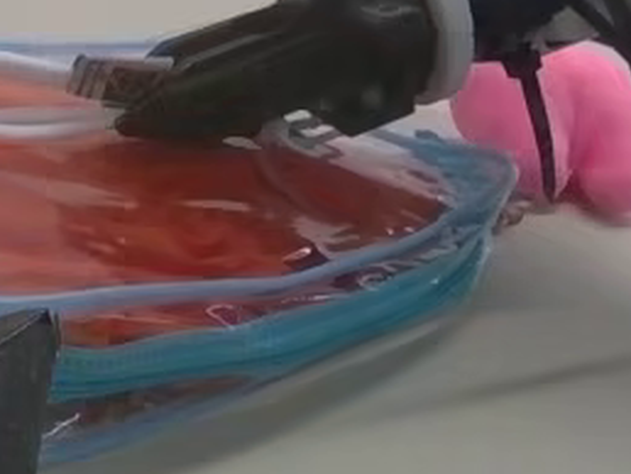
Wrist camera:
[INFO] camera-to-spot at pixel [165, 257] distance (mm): 249
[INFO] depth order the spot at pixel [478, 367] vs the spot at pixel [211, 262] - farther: spot at pixel [478, 367]
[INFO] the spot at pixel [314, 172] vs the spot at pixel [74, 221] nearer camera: spot at pixel [74, 221]
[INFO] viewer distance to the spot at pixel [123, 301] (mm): 210
